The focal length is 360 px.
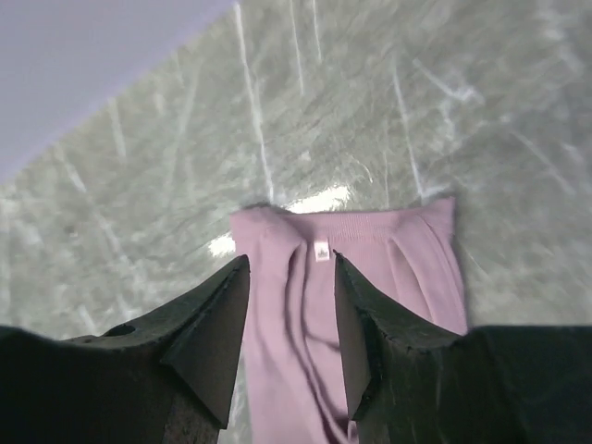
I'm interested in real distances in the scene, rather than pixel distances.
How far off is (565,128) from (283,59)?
199 millimetres

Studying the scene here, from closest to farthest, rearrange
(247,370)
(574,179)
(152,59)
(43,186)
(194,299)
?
(194,299) → (574,179) → (152,59) → (247,370) → (43,186)

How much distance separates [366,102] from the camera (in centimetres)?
26.5

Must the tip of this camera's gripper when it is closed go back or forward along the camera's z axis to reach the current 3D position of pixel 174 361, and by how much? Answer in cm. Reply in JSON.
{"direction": "back", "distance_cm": 8.2}

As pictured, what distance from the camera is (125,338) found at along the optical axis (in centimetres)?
6.9

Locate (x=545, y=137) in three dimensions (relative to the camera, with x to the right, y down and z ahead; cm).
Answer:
(15.6, -5.3, 23.2)

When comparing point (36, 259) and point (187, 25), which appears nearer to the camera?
point (187, 25)

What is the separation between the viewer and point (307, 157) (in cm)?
28.7

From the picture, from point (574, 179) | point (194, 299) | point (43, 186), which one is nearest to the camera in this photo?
point (194, 299)

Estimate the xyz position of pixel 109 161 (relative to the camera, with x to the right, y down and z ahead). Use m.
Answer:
(-0.190, -0.058, 0.355)

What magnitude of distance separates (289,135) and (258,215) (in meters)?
0.068

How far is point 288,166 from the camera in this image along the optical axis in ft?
0.964

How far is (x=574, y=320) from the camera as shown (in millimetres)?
246

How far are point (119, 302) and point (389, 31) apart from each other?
1.189 ft

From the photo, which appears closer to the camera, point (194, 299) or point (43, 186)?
point (194, 299)

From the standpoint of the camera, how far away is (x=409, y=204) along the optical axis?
0.880 ft

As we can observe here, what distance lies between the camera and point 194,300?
9.7 cm

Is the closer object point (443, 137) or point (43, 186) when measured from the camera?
point (443, 137)

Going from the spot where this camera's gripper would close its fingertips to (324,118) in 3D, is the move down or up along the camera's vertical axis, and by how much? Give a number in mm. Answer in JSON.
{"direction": "up", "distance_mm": 96}

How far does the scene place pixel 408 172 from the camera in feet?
0.867

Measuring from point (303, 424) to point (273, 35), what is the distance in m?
0.338

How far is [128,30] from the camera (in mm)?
268

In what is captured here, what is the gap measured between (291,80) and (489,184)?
6.42 inches

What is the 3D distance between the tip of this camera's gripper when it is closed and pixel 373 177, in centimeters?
14.6

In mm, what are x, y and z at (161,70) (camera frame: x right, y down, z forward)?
(-125, -131, 316)

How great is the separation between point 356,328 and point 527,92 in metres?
0.223

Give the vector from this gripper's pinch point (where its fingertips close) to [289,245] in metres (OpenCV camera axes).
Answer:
(-0.006, 0.001, 0.134)
